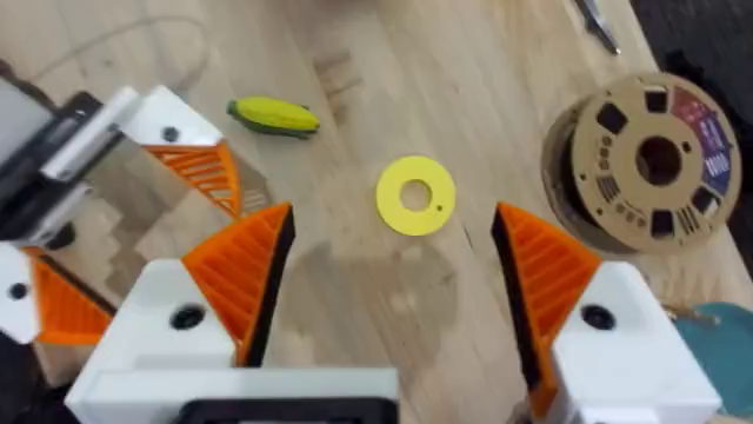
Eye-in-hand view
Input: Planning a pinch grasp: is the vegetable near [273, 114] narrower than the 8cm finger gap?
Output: Yes.
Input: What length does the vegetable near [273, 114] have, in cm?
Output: 9.5cm.
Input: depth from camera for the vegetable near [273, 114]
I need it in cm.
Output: 44.4cm.
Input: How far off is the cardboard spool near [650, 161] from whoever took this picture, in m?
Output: 0.482m.
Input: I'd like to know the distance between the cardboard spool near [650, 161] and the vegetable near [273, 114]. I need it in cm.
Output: 41.6cm.
